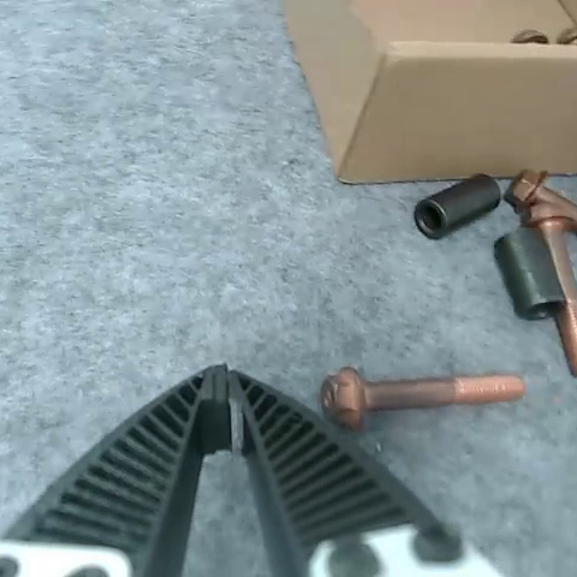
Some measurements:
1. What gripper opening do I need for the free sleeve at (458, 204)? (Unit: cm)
1.7 centimeters
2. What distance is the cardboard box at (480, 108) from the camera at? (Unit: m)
0.215 meters
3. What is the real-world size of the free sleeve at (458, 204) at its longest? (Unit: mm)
39 millimeters
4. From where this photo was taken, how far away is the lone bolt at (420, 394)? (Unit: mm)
185 millimeters
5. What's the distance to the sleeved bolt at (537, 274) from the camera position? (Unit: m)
0.212 meters
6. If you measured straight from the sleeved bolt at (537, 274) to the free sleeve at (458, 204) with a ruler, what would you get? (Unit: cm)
4.1 centimeters
